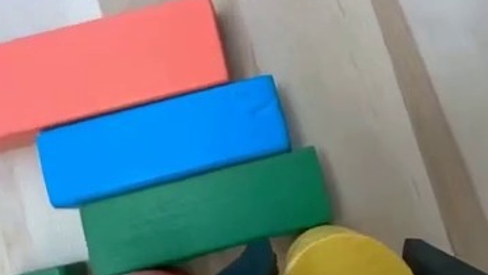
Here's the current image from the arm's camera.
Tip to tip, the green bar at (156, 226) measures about 74 mm.
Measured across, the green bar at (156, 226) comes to 23 mm.
